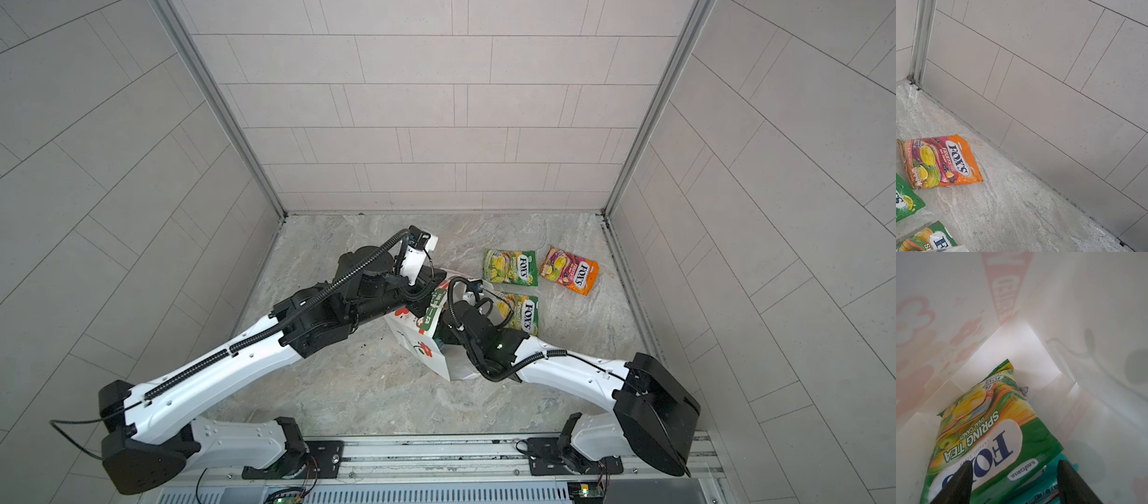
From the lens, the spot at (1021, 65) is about 71.3cm away.
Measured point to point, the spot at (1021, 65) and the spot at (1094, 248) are 38.7cm apart.
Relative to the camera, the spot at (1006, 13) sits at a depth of 69.2cm.
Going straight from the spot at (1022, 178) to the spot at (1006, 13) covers 33.0cm.
